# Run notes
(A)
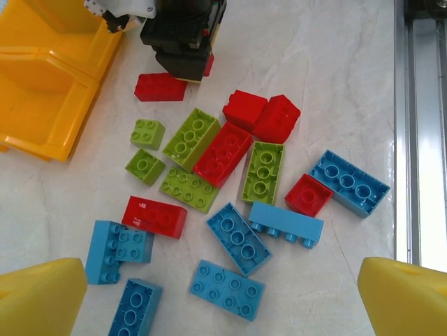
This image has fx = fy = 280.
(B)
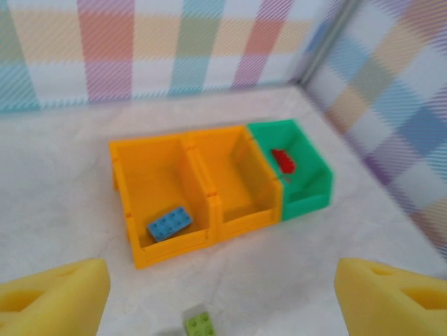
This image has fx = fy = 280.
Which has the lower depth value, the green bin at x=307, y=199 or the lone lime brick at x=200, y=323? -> the lone lime brick
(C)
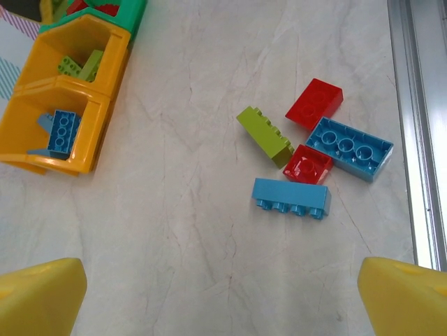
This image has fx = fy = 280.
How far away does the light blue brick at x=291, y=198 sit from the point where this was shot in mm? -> 233 mm
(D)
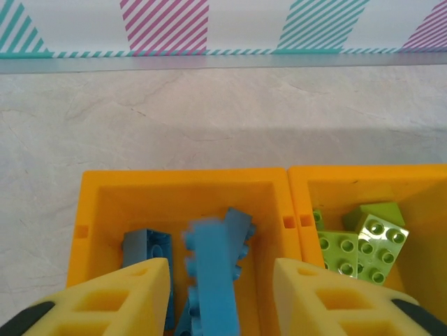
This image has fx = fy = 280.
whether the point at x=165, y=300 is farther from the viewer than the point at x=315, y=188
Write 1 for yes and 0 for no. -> 0
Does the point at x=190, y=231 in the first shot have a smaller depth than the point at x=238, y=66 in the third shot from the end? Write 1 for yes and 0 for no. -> 1
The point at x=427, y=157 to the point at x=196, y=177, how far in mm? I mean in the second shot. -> 545 mm
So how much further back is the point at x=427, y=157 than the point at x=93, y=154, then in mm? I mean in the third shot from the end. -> 139 mm
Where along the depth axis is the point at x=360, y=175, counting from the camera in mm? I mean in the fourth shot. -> 171 mm
